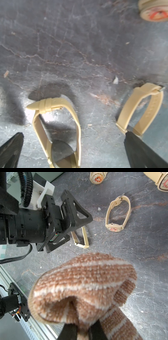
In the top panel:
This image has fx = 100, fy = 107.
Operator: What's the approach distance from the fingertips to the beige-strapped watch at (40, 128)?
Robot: Approximately 9 mm.
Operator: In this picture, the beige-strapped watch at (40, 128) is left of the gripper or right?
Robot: Left.
